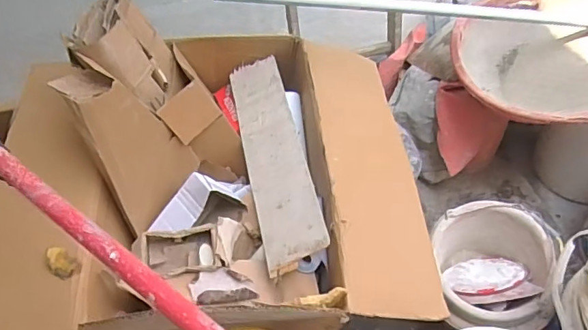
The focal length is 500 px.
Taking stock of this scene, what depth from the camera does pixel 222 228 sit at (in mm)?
897

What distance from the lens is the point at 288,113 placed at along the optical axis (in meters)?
1.065

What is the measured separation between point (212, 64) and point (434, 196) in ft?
2.245

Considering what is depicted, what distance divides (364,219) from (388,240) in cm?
6.2

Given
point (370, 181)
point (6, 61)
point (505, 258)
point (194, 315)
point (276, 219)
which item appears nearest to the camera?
point (194, 315)

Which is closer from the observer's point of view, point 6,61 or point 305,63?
point 305,63

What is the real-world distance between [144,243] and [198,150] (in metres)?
0.256

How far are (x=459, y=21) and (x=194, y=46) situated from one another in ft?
2.135

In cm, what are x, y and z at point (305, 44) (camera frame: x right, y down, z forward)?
(2.6, -27.9, 116.3)

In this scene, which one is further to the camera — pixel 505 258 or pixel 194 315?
pixel 505 258

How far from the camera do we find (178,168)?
3.381 feet

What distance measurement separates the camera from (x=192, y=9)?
1.979m

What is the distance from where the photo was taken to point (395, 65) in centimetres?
151.4

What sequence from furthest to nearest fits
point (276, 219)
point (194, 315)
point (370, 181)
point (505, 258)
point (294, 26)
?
point (294, 26)
point (505, 258)
point (370, 181)
point (276, 219)
point (194, 315)

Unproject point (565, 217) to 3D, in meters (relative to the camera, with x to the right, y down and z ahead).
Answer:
(0.715, 0.138, 1.322)

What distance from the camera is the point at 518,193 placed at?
1.395 metres

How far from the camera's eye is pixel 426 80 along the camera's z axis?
134.4 cm

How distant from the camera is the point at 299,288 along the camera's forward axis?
0.880 metres

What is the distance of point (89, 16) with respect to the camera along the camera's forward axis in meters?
1.007

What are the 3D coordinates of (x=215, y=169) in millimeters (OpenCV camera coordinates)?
(-171, 10, 1087)

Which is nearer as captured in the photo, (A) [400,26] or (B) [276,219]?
(B) [276,219]

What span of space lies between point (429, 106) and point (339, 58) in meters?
0.296

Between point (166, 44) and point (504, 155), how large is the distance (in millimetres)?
979
